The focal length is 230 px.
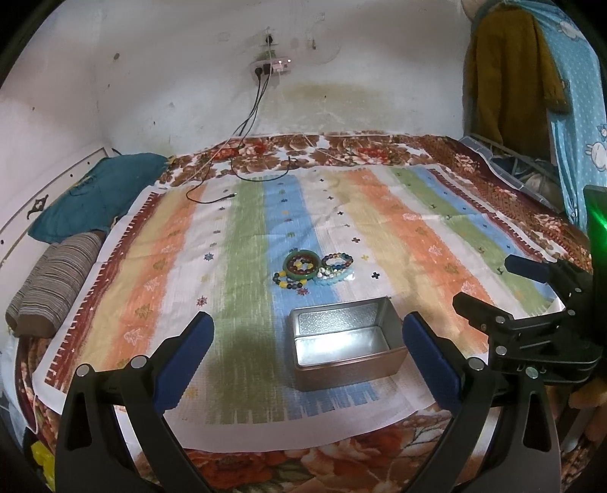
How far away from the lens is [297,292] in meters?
0.411

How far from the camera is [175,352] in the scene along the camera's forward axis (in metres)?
0.073

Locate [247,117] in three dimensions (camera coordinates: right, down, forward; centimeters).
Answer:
(-28.8, -63.8, 96.3)

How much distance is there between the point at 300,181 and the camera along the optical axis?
78.8 centimetres

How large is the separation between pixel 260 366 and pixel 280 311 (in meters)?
0.104

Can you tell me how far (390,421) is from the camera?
7.93 inches

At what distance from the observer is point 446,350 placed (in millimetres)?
73

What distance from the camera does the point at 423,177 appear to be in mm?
846

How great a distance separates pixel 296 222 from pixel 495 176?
1.112m

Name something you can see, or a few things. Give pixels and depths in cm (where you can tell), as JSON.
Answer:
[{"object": "open metal tin", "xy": [345, 343], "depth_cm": 32.6}, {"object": "striped bolster", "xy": [57, 281]}, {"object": "green bangle", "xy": [302, 264]}, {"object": "floral blanket", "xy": [342, 146], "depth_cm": 100.0}, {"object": "striped cloth", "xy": [398, 235], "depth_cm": 53.6}, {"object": "teal pillow", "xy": [99, 193]}]

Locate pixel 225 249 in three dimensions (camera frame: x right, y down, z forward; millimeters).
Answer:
(-184, -1, 498)

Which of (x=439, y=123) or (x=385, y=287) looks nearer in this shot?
(x=385, y=287)

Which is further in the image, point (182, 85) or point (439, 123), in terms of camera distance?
point (439, 123)

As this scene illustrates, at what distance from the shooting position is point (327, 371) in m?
0.244

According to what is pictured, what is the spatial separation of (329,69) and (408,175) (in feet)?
2.084

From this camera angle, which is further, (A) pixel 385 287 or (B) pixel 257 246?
(B) pixel 257 246

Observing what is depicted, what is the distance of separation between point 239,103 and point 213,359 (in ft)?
3.507

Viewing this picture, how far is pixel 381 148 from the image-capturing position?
1004mm
